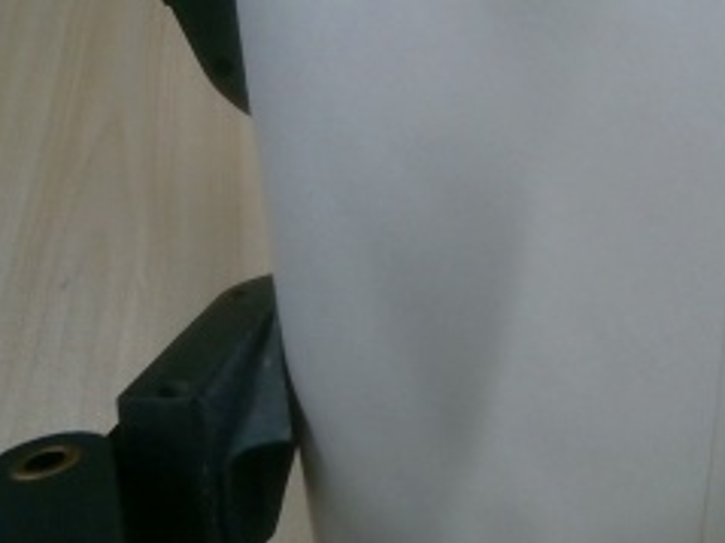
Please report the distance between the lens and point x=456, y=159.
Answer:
about 4.9 cm
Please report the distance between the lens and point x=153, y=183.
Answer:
about 22.6 cm
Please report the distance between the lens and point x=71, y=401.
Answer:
about 18.7 cm
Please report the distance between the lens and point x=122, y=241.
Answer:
about 21.4 cm
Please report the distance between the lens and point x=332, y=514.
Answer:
about 6.9 cm
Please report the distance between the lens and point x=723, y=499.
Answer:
about 5.6 cm
